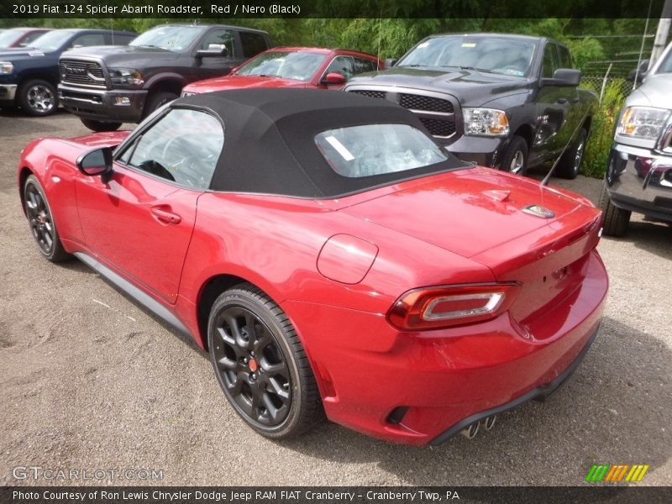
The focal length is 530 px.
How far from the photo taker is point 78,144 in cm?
387

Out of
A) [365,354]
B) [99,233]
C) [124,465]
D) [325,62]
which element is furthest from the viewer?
[325,62]

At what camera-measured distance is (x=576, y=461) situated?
2355 mm

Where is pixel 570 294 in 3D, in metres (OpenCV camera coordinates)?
(1.08, 0.20, 2.44)

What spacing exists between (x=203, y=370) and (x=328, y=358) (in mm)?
1193

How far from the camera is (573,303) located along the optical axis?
7.83ft

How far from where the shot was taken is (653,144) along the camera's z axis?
4391 millimetres

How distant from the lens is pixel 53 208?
382 cm

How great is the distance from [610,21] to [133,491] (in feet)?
77.3

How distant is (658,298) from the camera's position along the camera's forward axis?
156 inches

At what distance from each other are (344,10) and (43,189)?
37.5 ft

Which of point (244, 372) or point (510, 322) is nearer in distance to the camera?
point (510, 322)

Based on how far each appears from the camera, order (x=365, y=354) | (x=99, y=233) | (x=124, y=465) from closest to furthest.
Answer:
(x=365, y=354) < (x=124, y=465) < (x=99, y=233)

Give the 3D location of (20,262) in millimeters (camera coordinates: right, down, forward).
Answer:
(-2517, 84, 4227)

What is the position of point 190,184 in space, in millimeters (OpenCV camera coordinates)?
(-745, -346, 2707)

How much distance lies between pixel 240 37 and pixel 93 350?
8.41 m

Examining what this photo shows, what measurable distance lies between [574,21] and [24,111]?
17436 mm

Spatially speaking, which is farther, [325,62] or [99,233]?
[325,62]

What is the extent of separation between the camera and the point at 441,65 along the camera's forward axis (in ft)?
20.8

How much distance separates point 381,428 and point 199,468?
2.80ft

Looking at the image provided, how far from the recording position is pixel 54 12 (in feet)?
82.9

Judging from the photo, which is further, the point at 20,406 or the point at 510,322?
the point at 20,406

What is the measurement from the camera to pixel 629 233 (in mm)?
5465
